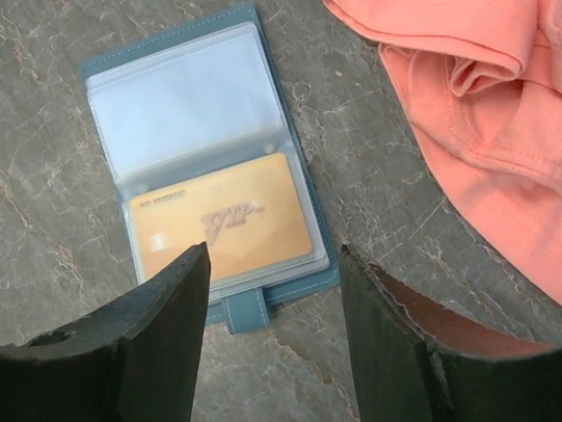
TCP to the card holder at pixel (202, 150) along tool axis: 0.087 m.
the cloth at pixel (551, 50) depth value: 0.187 m.
the cloth at pixel (551, 50) lateral position vs fingertips: Right: 0.116 m.
the card holder at pixel (202, 150) side relative to gripper (left/right): Left.
